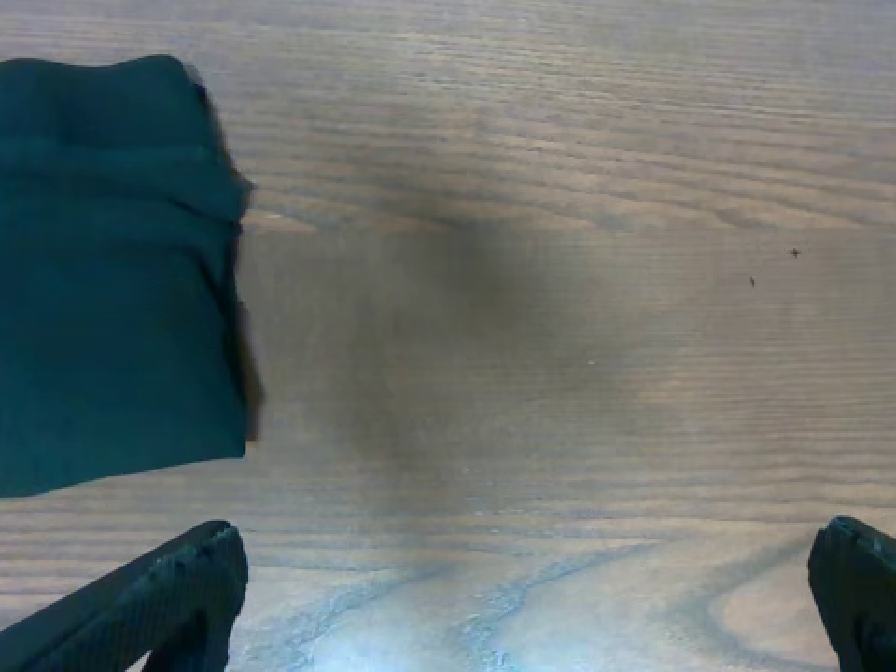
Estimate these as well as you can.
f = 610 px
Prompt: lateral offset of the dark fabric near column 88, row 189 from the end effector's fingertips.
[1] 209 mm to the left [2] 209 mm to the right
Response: [1]

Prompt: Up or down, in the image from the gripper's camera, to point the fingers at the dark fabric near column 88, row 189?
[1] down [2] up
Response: [2]

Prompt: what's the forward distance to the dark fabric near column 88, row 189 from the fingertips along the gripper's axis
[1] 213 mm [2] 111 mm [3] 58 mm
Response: [1]

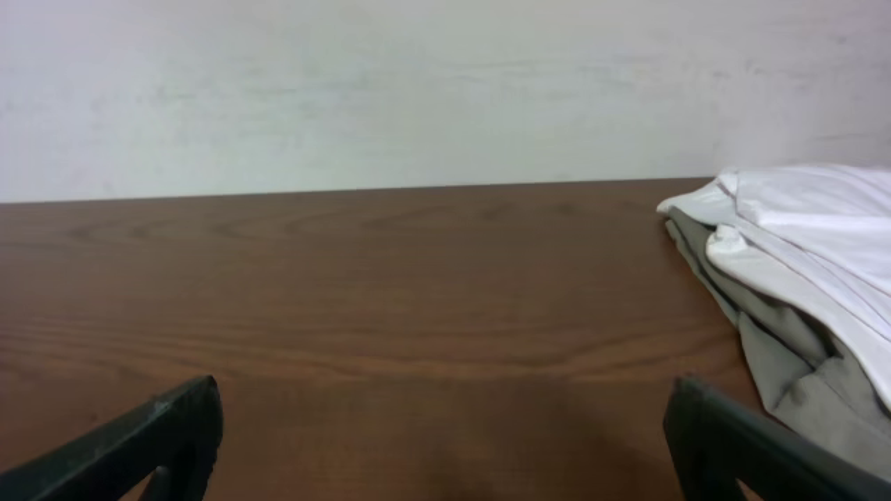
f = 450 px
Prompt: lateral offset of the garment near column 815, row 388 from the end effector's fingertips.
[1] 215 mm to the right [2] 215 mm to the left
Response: [1]

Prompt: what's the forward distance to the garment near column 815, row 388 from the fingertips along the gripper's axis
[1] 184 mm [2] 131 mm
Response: [2]

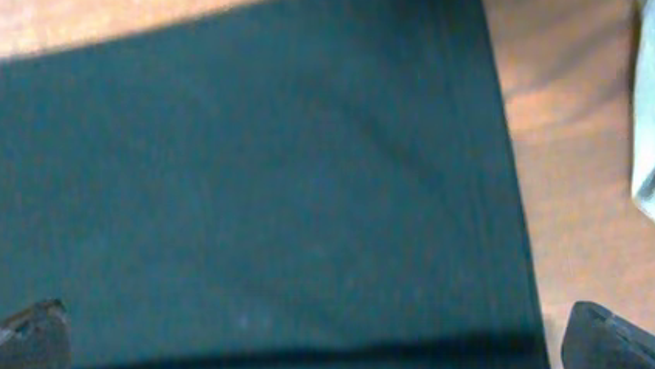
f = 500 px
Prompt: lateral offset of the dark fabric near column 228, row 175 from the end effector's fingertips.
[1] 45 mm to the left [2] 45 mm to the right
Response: [1]

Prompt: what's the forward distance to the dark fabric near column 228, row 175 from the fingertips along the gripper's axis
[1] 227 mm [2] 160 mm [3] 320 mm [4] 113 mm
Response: [2]

